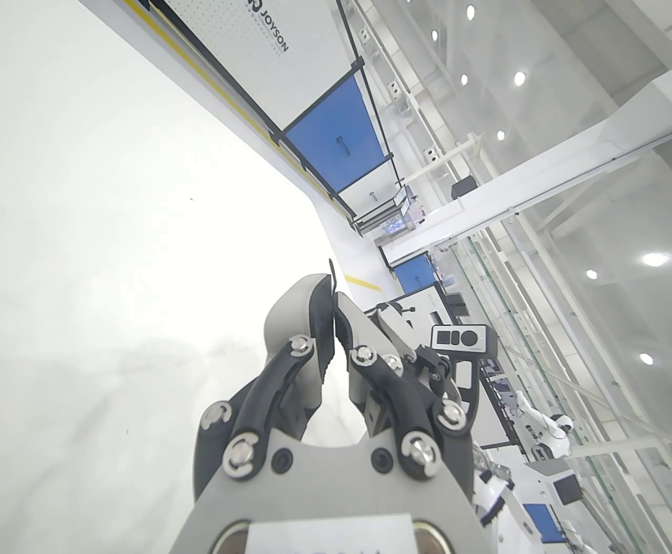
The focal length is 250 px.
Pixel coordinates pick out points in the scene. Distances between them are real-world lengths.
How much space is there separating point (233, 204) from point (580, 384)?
5.72 metres

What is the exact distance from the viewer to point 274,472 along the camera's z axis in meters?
0.06

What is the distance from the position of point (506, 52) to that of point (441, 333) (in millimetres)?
4524

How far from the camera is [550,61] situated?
8.033ft

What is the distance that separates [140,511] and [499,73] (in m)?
4.91

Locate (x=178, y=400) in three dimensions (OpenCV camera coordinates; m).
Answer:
(-0.115, 0.081, 0.177)

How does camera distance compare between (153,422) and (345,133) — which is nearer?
(153,422)

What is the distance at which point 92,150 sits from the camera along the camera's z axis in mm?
194

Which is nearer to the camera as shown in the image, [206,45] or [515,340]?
[206,45]

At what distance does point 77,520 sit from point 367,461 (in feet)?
0.53

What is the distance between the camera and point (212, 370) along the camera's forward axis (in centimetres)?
21.1

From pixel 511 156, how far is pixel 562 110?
99.6 cm

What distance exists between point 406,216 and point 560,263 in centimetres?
249.5

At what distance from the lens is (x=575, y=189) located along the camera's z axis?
2.95 metres

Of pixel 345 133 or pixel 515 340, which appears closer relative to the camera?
pixel 345 133

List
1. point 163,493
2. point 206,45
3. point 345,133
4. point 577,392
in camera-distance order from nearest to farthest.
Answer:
1. point 163,493
2. point 206,45
3. point 345,133
4. point 577,392

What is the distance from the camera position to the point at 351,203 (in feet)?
13.11

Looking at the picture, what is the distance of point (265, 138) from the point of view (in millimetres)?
2255

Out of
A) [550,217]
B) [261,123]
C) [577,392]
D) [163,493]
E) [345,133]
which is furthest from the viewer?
[577,392]

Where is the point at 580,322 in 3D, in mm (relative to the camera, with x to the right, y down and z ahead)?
(3809, 469, 3552)

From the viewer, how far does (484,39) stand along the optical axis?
10.042 ft

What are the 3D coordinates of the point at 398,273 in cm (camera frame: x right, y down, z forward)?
(128.8, -35.7, 453.5)

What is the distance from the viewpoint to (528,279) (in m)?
4.12
